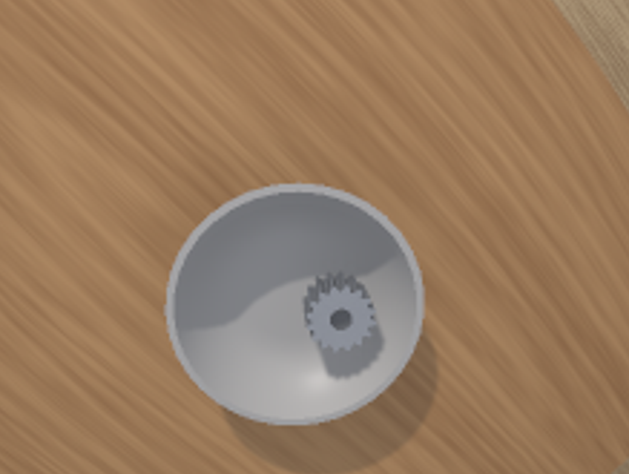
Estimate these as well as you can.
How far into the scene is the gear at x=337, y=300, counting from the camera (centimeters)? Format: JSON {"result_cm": 20.0}
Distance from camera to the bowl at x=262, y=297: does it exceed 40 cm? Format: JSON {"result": false}
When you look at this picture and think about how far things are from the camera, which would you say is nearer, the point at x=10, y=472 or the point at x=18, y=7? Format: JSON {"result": "point at x=18, y=7"}
